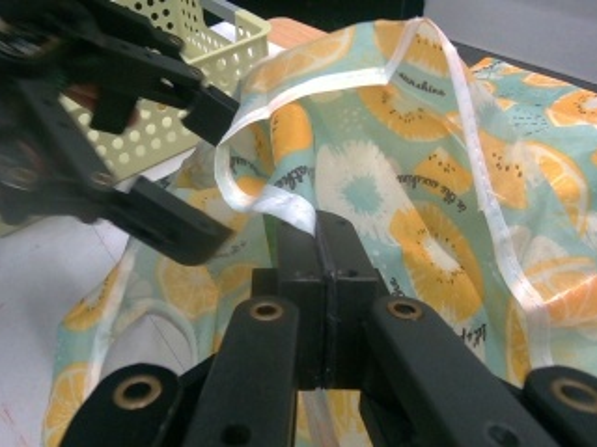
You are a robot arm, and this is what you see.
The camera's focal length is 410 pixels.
Figure out whether the spot at pixel x=303, y=315 or the spot at pixel x=142, y=207 is nearer the camera.
=> The spot at pixel x=303, y=315
quick check: the spot at pixel x=439, y=418 or the spot at pixel x=297, y=222 closer to cam?
=> The spot at pixel x=439, y=418
I'd like the distance from the camera to the spot at pixel x=528, y=51. [cm]
=> 154.1 centimetres
Judging from the image, how far is the spot at pixel x=142, y=207 from the spot at pixel x=318, y=263, in cm?
=> 5.3 centimetres
distance from the spot at pixel x=528, y=51 to the spot at pixel x=439, y=418, in cm?
=> 183.0 centimetres
Tell me which of the spot at pixel x=318, y=263 and the spot at pixel x=8, y=269 is more distant from the lens.
=> The spot at pixel x=8, y=269
